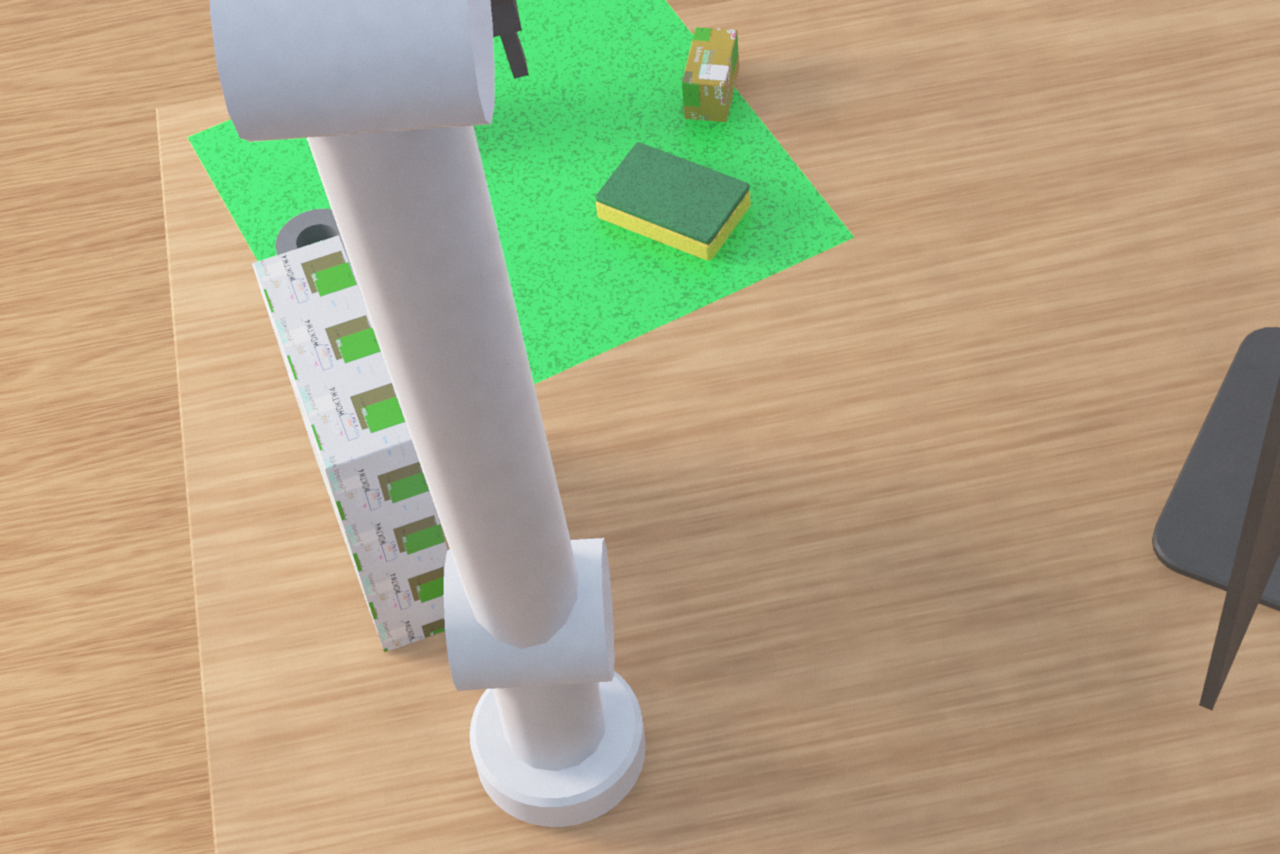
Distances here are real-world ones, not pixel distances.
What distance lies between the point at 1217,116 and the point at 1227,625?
2.032ft

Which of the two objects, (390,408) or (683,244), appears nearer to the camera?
(390,408)

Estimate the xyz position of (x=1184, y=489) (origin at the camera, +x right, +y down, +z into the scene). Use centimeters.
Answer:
(36.4, 4.2, 152.4)

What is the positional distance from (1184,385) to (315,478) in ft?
2.00

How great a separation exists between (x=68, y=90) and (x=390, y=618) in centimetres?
173.5

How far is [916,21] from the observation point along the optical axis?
5.969ft

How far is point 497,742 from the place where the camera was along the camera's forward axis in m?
1.42

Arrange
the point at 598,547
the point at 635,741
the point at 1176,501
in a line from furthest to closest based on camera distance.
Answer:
the point at 1176,501, the point at 635,741, the point at 598,547

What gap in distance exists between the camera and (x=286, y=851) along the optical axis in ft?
4.68

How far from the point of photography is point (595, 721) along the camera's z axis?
54.84 inches

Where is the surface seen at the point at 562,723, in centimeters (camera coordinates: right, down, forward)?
(-4.6, 17.7, 136.3)

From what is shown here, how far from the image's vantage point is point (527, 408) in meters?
1.07

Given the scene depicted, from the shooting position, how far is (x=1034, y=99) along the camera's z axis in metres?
1.76

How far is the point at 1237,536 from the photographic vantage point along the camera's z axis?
1499 mm

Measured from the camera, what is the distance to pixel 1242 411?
155.8 centimetres

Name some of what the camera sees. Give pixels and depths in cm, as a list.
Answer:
- sponge (673,200): 169.2 cm

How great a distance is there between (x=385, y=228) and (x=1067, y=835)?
0.70 metres

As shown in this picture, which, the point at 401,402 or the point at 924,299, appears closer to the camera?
the point at 401,402
